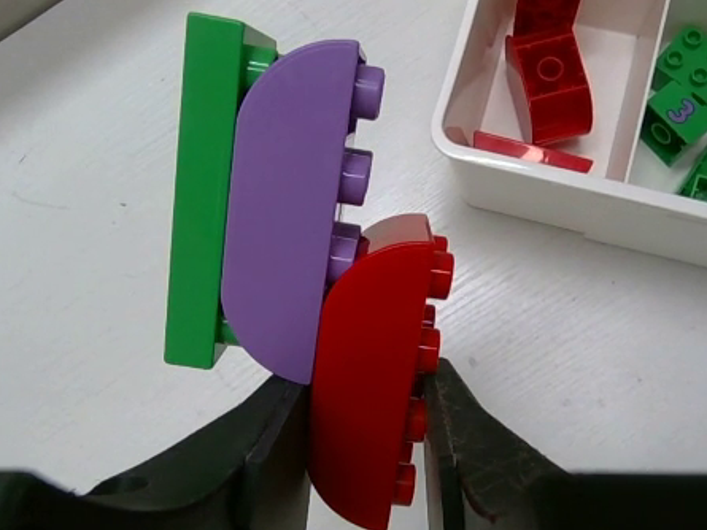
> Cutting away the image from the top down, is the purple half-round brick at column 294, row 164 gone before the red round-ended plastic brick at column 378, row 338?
Yes
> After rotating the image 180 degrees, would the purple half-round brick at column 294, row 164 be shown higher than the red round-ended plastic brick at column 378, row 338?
No
